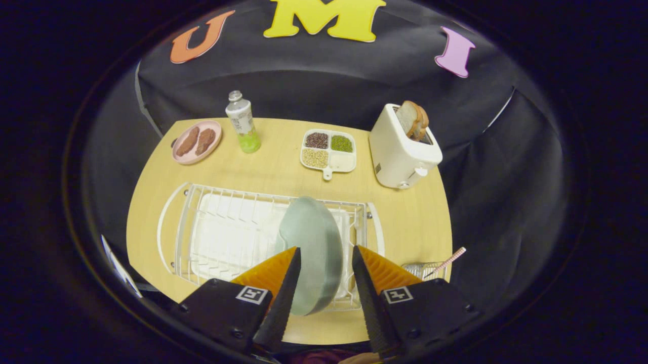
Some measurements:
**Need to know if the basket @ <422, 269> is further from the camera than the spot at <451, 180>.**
no

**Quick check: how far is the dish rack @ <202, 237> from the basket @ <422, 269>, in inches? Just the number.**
21.5

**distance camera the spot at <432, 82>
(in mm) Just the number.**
383

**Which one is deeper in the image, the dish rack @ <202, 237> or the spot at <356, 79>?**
spot at <356, 79>

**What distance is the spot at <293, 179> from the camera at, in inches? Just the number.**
16.4

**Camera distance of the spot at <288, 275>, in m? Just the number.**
0.095

